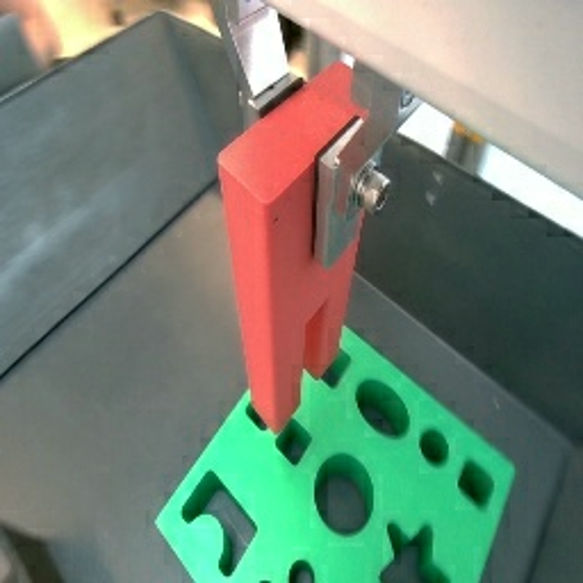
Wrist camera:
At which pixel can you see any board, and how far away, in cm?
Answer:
(x=342, y=490), 35.8 cm
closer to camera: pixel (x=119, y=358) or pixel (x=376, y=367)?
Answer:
Pixel (x=376, y=367)
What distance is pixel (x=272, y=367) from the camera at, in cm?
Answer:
16.9 cm
